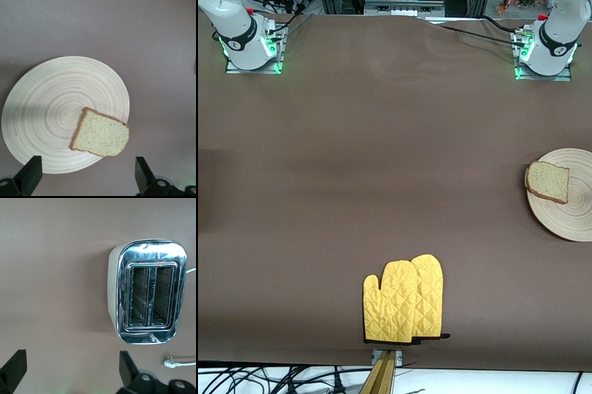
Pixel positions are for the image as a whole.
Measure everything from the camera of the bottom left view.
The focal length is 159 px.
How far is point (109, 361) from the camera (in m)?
0.611
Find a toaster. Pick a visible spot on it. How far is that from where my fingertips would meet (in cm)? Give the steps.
Where the fingertips would meet: pixel (74, 354), depth ≈ 16.4 cm
Toaster: pixel (150, 292), depth ≈ 35.6 cm
Ahead = object depth - fingertip depth = 35.6 - 16.4 = 19.2 cm
Right of the fingertips ≈ 16.0 cm
Down from the fingertips ≈ -7.0 cm
Total distance = √(ahead² + right² + down²) = √(19.2² + 16.0² + (-7.0)²) = 26.0 cm
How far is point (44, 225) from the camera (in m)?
0.489
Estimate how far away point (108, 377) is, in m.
0.630
